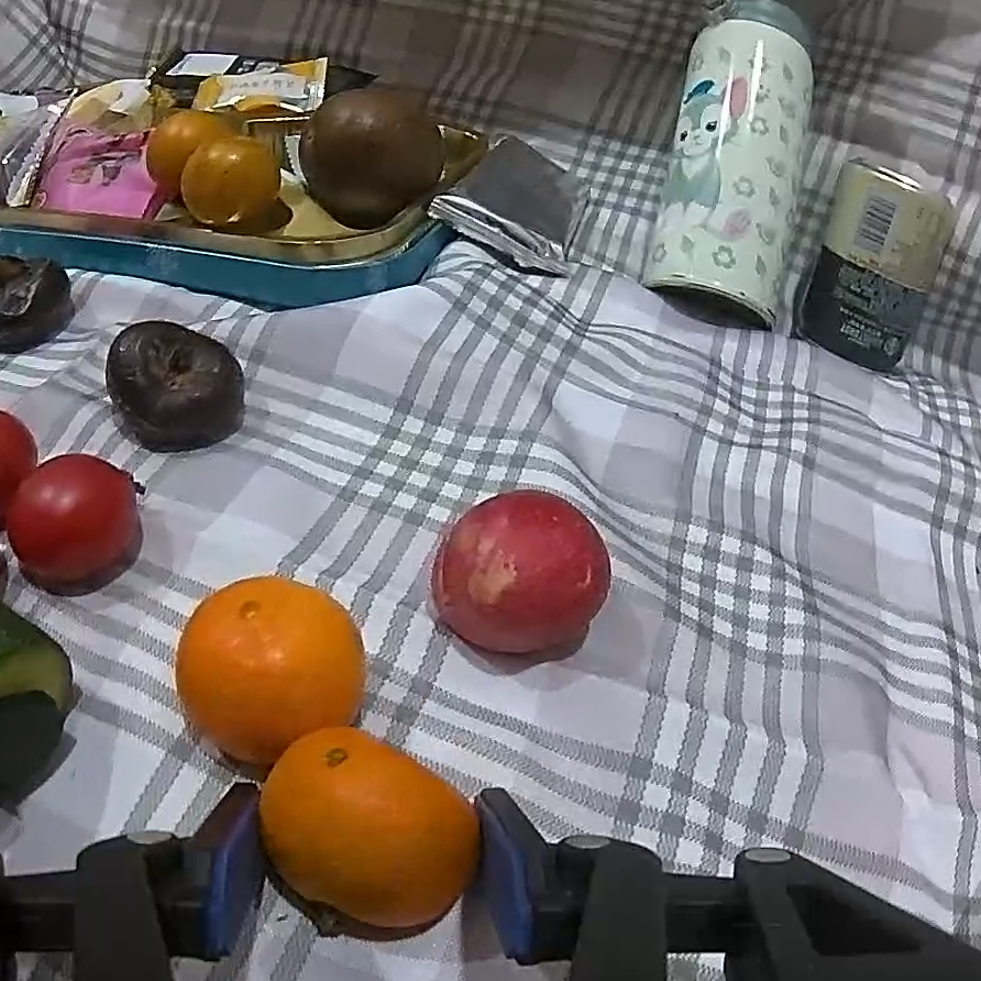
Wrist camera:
Question: Teleop here, how wide is the mandarin so I can set the jaws?
Answer: 3.7cm.

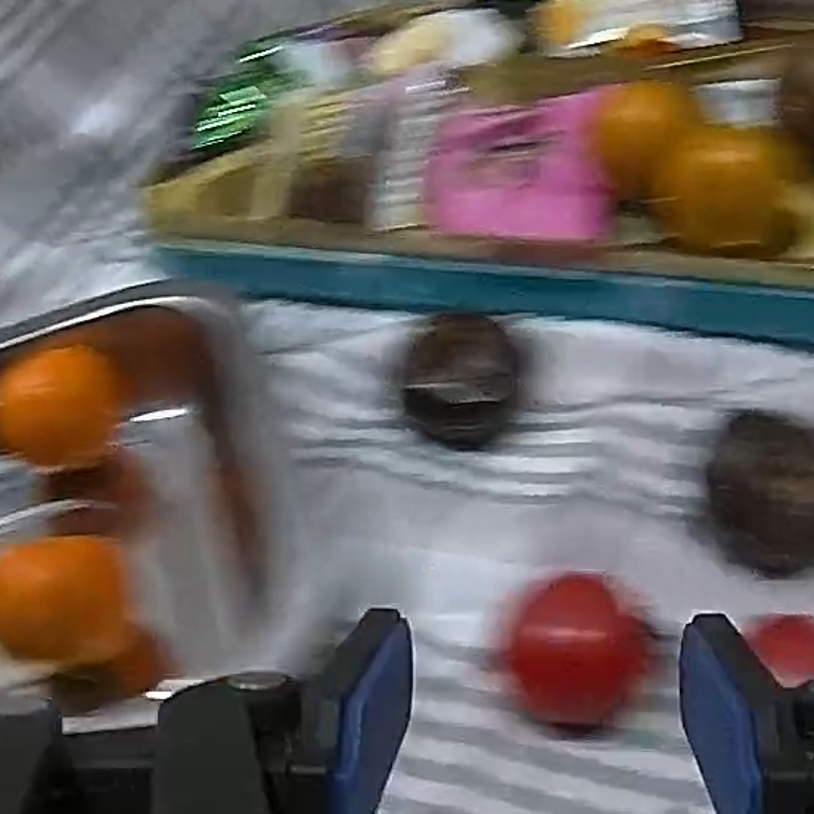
Question: Teleop here, how wide is the red tomato so I can set the jaws?
Answer: 3.2cm.

